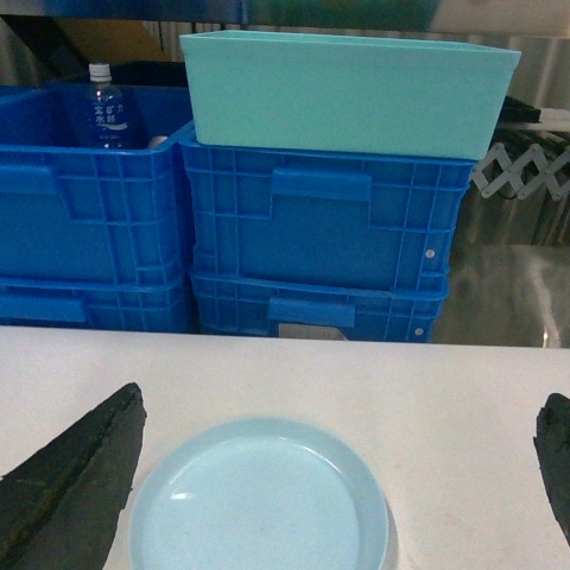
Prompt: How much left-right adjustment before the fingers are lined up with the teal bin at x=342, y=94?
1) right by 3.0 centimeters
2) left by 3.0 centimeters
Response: 1)

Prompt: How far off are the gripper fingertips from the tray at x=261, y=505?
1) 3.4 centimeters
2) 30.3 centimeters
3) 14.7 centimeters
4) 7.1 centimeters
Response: 2)

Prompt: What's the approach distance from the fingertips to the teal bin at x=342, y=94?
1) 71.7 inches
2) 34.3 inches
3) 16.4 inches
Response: 3)

